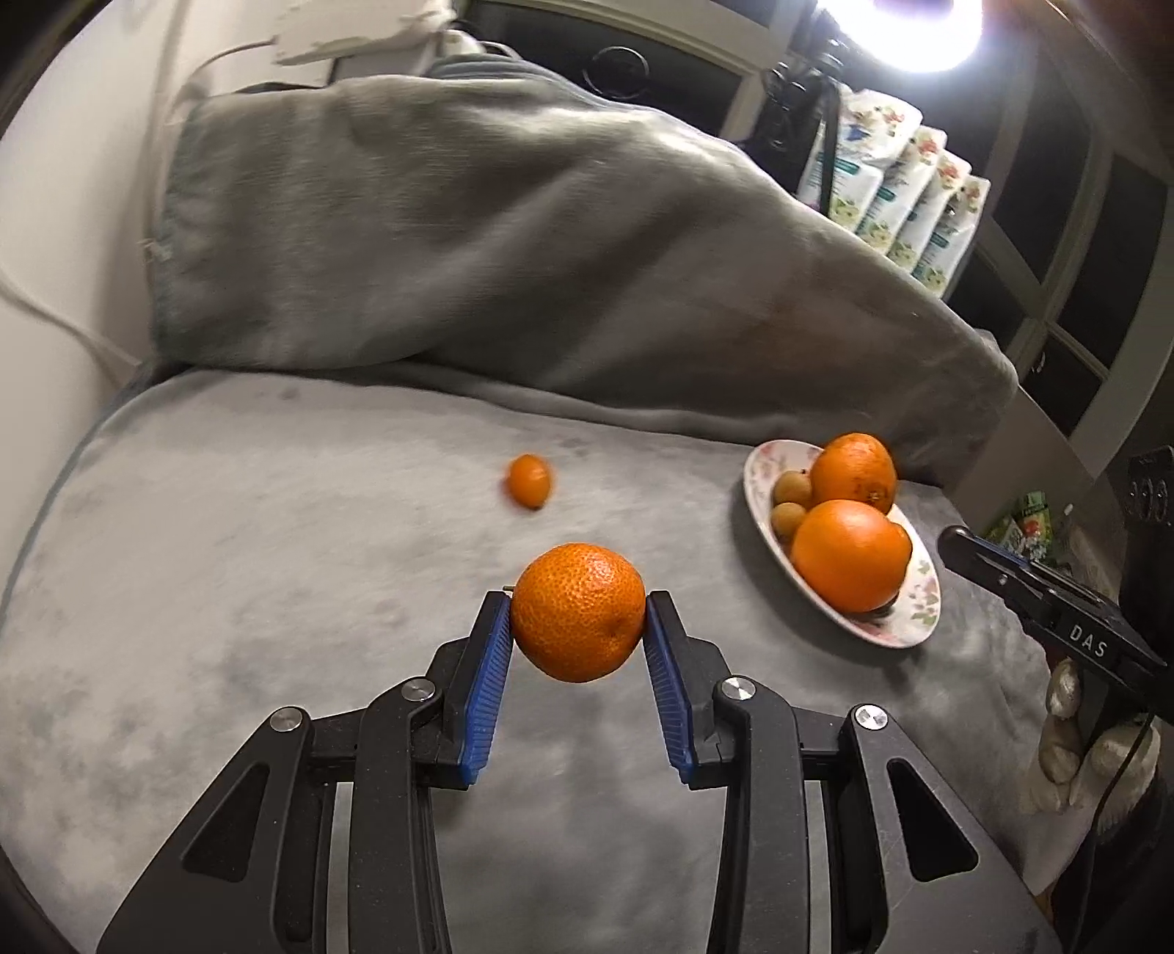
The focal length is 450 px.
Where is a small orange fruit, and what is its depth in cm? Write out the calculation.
Location: (527, 480)
Edges: (520, 506), (538, 456)
Size in pixels = √((538 - 520)² + (506 - 456)²) = 53 px
Real size ≈ 2.8 cm
Distance from the camera = focal length · real size / size in pixels = 450 · 2.8 / 53 = 23.8 cm
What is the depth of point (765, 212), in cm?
22.8
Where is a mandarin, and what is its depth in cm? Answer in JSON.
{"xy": [579, 614], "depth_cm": 10.3}
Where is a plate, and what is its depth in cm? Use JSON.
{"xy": [922, 624], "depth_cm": 21.8}
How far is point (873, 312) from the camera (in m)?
0.28
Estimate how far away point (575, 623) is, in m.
0.10
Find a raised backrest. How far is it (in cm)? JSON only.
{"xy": [475, 242], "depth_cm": 21.9}
